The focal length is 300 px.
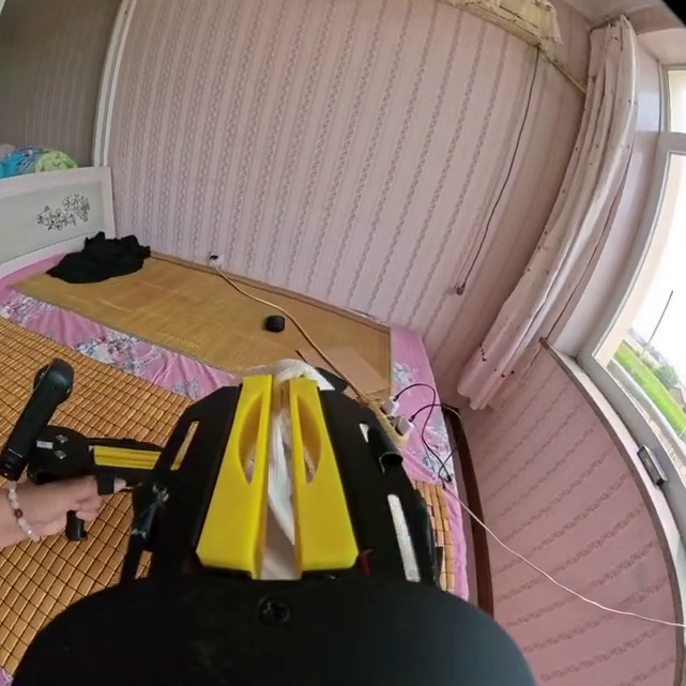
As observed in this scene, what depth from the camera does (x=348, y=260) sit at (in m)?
1.535

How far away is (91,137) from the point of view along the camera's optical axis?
45.08 inches

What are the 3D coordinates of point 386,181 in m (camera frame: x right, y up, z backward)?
(0.235, 0.768, -1.347)

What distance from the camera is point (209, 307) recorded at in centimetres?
116.7

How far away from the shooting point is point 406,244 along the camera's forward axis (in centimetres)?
148.0

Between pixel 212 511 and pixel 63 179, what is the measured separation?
1.866 metres

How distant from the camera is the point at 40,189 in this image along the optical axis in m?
0.843

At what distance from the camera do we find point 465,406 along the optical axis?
1.758 metres

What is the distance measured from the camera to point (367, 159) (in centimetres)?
130.3

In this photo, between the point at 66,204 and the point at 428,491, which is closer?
the point at 428,491

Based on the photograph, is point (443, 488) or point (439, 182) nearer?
point (443, 488)

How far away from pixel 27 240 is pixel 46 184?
30.1 centimetres

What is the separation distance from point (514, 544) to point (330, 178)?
178.2 cm

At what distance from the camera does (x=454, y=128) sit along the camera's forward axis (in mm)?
1187

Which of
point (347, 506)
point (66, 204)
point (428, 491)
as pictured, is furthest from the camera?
point (66, 204)

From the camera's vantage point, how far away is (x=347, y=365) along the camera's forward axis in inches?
45.11

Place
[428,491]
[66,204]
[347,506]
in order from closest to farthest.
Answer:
[347,506]
[428,491]
[66,204]

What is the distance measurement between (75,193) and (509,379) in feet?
8.181

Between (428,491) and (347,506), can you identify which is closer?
(347,506)

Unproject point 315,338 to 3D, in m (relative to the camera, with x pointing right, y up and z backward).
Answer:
(-0.113, 0.018, -1.234)

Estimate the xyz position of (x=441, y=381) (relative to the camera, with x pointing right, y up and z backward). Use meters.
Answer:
(0.609, -0.224, -1.808)

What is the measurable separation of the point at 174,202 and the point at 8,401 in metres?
1.360

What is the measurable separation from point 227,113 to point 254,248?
739 mm
